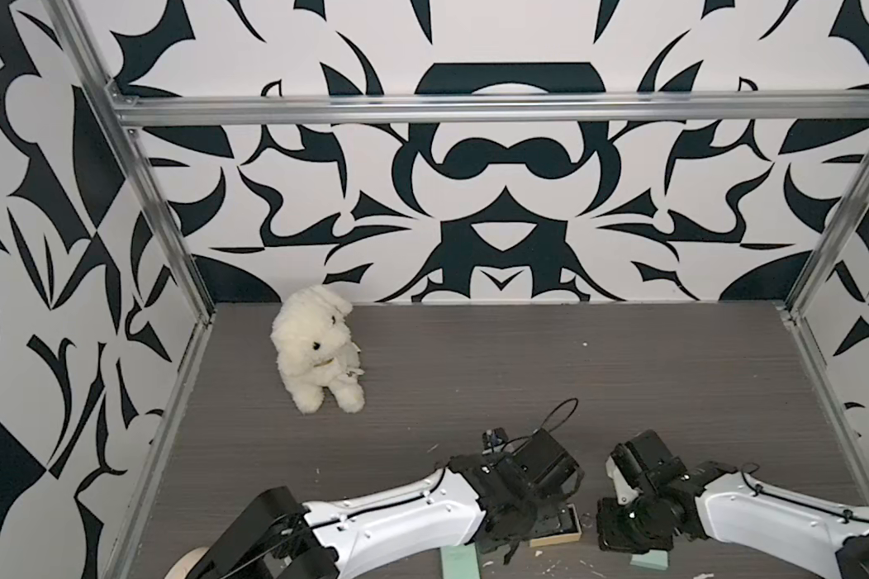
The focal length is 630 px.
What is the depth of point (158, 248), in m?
1.12
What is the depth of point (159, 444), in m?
1.09
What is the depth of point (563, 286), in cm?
123.6
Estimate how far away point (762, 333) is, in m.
1.24
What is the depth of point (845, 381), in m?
1.15
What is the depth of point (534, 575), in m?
0.90
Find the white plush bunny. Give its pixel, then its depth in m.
(315, 350), 0.944 m
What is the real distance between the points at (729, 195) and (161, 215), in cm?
98.6
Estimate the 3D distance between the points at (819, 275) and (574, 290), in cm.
45.8
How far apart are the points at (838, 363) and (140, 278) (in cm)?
125.3
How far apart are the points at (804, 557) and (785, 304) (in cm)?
85.4
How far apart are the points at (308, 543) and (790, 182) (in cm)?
100.0
